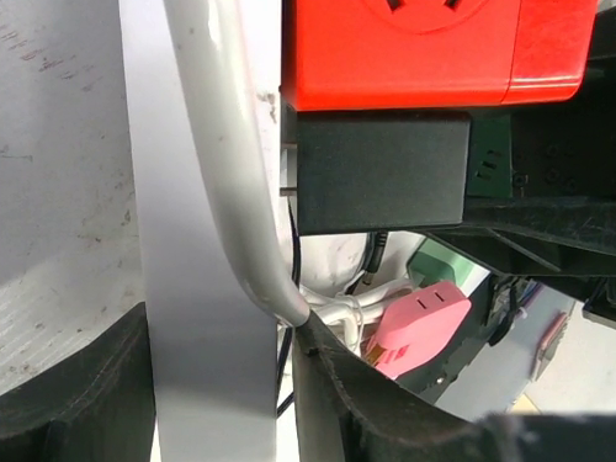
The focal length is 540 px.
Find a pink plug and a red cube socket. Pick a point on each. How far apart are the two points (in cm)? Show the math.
Pink plug: pixel (423, 316), depth ≈ 29.4 cm
Red cube socket: pixel (426, 28), depth ≈ 10.1 cm
Gap across the image ≈ 10.0 cm
Depth gap = 29.4 - 10.1 = 19.3 cm
Total distance = sqrt(gap across the image^2 + depth gap^2) = sqrt(10.0^2 + 19.3^2) = 21.7 cm
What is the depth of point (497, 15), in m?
0.100
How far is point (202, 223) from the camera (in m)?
0.114
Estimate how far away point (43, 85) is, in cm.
13.7
